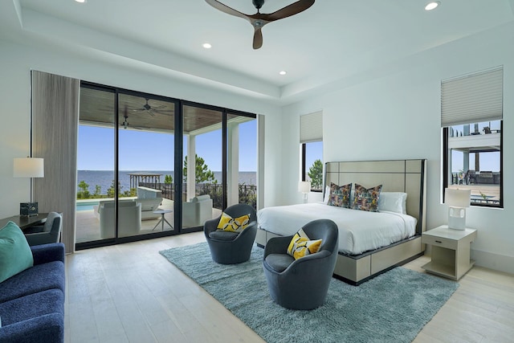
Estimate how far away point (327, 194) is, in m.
5.070
